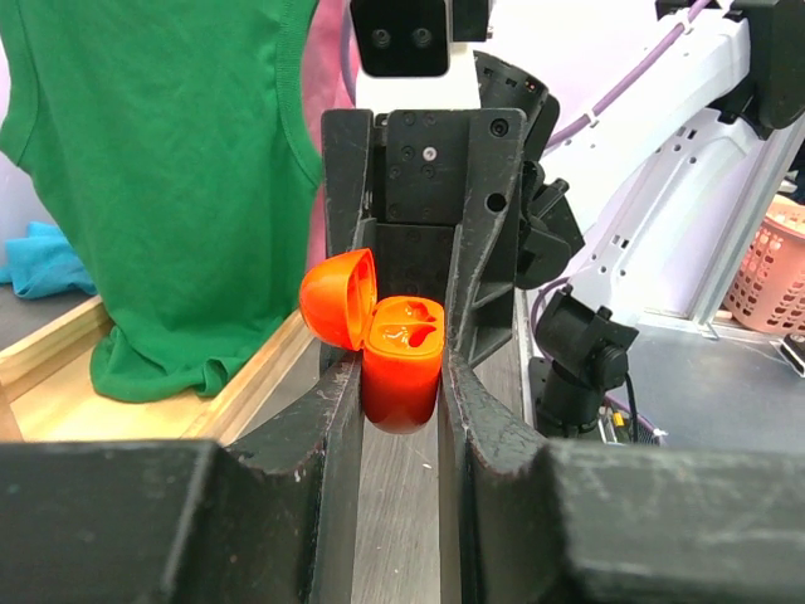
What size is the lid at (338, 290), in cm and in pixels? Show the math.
Actual span ≈ 2.4 cm
Edges: (338, 256), (338, 346)
Span in the image = 346 − 256 = 90 px
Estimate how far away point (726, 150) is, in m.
0.40
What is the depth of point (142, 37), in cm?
41.4
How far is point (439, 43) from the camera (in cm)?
21.1
